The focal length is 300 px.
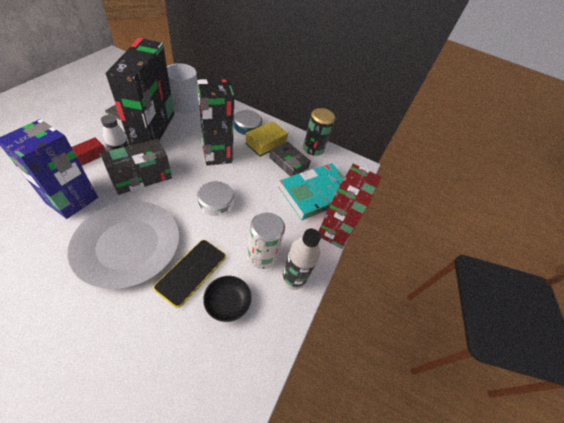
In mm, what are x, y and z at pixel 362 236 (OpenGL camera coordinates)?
(505, -157, -1853)

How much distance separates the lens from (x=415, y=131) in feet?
8.648

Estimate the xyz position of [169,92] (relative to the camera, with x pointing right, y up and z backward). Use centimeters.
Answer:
(-31.2, 33.1, -82.1)

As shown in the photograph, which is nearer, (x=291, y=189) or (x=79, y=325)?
(x=79, y=325)

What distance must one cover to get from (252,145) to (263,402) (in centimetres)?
61.0

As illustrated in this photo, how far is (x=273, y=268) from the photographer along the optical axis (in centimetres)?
63.7

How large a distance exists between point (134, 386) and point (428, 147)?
266.2cm

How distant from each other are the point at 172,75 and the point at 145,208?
450 millimetres

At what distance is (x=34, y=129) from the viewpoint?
1.743ft

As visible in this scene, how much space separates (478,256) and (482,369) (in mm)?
701

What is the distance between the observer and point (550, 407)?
4.639 feet

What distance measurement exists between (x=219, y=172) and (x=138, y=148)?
19.7 centimetres

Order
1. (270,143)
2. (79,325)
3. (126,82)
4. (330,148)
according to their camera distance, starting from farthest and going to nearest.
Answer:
(330,148) > (270,143) > (126,82) > (79,325)

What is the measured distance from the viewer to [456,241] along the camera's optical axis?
1.942 m

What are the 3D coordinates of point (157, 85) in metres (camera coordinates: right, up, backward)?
(-0.310, 0.315, -0.737)

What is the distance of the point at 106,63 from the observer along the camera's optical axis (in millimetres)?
993

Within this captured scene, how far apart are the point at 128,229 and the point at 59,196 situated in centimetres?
14.0

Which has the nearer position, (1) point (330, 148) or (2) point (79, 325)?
(2) point (79, 325)

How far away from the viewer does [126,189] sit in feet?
2.261

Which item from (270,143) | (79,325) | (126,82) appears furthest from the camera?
(270,143)

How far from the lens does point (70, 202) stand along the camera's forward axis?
61.6 cm

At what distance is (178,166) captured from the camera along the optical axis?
0.768 metres

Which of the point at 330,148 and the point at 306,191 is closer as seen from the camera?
the point at 306,191
